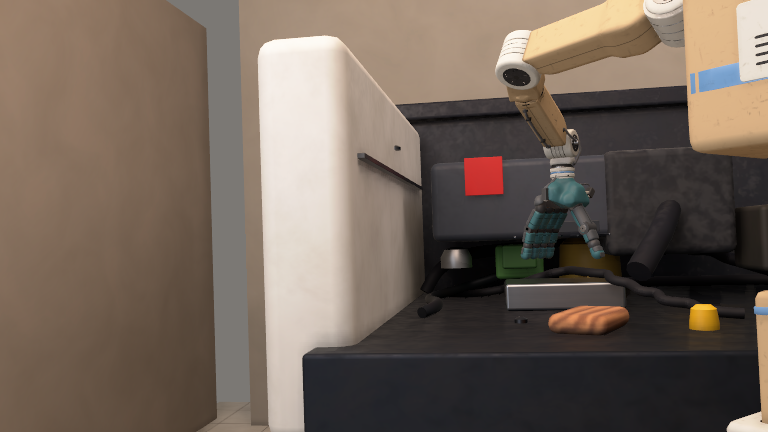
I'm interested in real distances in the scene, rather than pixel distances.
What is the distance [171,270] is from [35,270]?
1.022 m

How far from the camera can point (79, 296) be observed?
269.2 centimetres

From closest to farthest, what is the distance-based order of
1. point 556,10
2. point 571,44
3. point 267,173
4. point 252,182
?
point 571,44, point 267,173, point 556,10, point 252,182

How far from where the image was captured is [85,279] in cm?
273.5

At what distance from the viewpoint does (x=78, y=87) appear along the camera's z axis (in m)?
2.740

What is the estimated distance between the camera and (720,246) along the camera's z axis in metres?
2.450

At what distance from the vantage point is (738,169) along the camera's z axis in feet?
10.080

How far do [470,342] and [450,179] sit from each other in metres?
1.058

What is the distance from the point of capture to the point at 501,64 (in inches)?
58.65

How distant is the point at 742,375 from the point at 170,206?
2737 millimetres

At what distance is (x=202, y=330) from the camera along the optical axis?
12.387ft

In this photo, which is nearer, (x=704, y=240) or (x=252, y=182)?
(x=704, y=240)

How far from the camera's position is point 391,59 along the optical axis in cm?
366.5

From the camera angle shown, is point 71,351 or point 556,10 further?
point 556,10

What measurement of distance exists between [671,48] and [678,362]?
7.955ft

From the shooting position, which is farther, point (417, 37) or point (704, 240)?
point (417, 37)

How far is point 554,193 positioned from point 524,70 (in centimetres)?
36.8

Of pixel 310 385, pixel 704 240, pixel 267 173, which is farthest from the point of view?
pixel 704 240

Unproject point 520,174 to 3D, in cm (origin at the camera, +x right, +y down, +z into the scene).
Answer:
(50.2, -15.3, 258.2)

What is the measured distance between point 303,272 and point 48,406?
54.66 inches

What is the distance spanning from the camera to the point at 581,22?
54.13 inches

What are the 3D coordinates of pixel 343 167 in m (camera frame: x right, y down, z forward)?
(-0.098, -0.117, 1.691)

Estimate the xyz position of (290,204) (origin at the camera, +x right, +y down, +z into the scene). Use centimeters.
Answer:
(-22.5, -2.8, 169.1)
